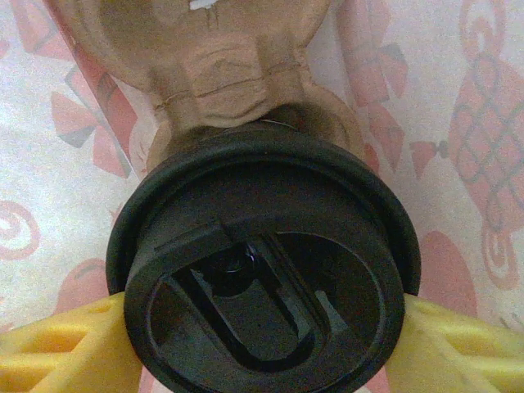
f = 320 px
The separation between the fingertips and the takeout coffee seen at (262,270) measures 0.9 inches.
